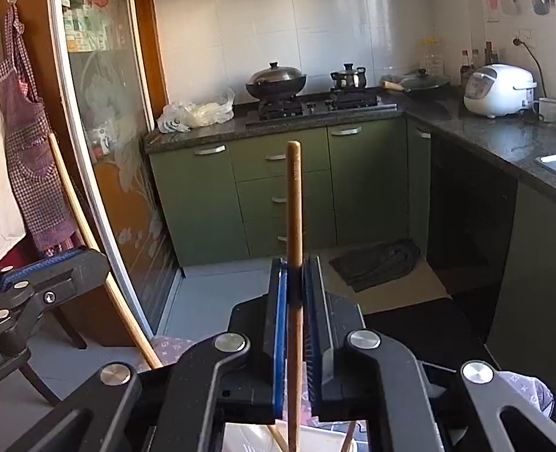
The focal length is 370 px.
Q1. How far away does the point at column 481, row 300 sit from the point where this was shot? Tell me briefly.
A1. That's 1.18 m.

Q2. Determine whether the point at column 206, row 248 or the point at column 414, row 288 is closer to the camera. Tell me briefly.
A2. It's the point at column 414, row 288.

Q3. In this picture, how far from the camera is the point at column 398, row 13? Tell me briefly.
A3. The point at column 398, row 13 sits about 1.87 m away.

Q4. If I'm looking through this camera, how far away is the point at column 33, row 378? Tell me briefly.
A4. Around 1.12 m.

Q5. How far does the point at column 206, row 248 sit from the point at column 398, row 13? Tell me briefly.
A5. My estimate is 1.81 m.

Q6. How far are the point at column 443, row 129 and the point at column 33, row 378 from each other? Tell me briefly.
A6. Around 1.88 m, point to point.

